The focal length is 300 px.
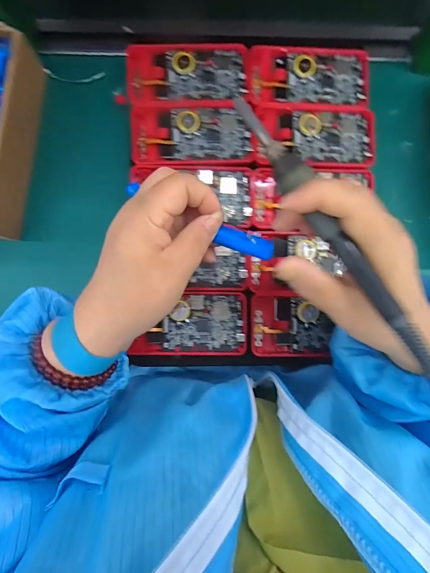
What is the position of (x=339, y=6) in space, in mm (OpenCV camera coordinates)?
(151, -338, 368)

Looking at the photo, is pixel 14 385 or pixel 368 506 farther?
pixel 14 385

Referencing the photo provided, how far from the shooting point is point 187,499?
0.183 m

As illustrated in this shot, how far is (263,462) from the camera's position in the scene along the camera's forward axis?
0.205 metres

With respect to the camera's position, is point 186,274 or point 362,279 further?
point 186,274

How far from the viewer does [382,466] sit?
20.1cm

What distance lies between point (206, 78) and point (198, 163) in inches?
3.53

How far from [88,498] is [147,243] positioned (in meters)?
0.164

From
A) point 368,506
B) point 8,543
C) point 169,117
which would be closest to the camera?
point 368,506

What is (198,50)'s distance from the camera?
0.316 metres

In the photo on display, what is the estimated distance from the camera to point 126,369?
249mm

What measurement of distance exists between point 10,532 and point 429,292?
0.329 metres

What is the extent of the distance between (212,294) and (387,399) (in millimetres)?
170

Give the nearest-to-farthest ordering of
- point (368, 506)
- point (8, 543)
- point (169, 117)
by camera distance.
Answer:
point (368, 506)
point (8, 543)
point (169, 117)

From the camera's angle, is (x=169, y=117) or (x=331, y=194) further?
(x=169, y=117)

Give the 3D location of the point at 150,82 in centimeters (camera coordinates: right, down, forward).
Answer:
(-6.7, -21.0, 31.4)

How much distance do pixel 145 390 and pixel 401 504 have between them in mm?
201

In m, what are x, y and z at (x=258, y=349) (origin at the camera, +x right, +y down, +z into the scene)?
(0.043, 0.063, 0.302)

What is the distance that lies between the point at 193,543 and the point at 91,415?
11.9 cm

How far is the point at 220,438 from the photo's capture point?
0.682ft

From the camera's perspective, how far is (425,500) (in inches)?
7.13

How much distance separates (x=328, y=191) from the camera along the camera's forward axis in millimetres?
162

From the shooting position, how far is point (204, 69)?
1.038 feet
